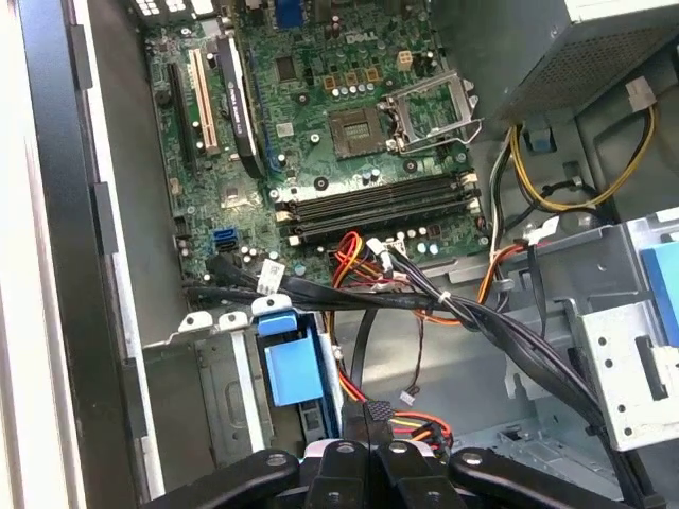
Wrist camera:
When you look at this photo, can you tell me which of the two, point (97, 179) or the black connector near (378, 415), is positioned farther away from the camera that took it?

Point (97, 179).

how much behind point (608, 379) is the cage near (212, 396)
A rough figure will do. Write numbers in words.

Six inches.

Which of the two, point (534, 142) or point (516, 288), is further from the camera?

Point (534, 142).

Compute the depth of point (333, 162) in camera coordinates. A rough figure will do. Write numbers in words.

Fourteen inches.

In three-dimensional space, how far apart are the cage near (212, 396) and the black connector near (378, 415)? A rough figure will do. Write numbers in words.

Nine inches.

